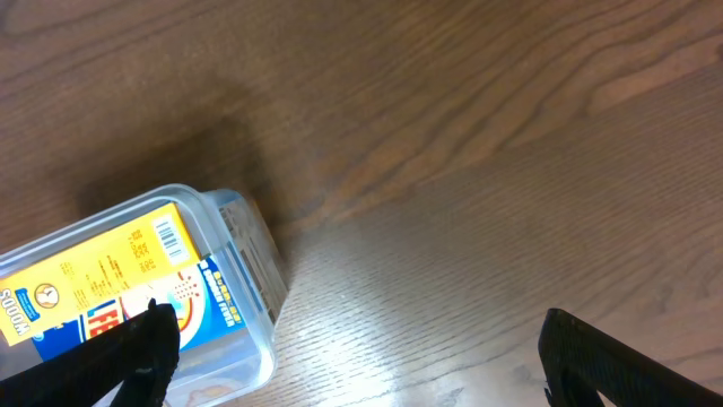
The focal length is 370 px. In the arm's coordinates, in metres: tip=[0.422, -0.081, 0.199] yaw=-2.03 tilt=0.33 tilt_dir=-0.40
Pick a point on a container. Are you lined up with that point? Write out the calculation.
Container: pixel (219, 382)
Where the gripper would land: (364, 218)
Offset right in the image ≈ -0.090 m
Offset up in the image ≈ -0.095 m
Image right, in the arm's axes = (cos(yaw), sin(yaw)) = (cos(-2.03), sin(-2.03)) = (-0.443, -0.896)
Image up, in the arm's axes = (-sin(yaw), cos(yaw)) = (0.896, -0.443)
Move = offset right × image right + offset up × image up = -0.090 × (-0.443, -0.896) + (-0.095) × (0.896, -0.443) = (-0.045, 0.123) m
Goal = tip + move = (0.422, -0.081) + (-0.045, 0.123) = (0.377, 0.042) m
Distance to move = √((-0.045)² + 0.123²) = 0.131 m
Lined up (within 0.02 m)? 0.131 ≥ 0.02, so no
